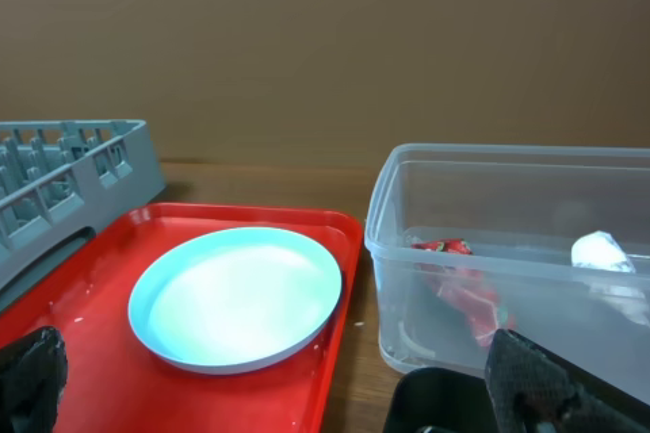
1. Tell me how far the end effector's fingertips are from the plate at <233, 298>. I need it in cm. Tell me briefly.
Close to 30.9 cm.
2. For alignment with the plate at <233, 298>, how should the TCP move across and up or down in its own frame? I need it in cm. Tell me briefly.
It's 4.0 cm to the left and 18.3 cm down.
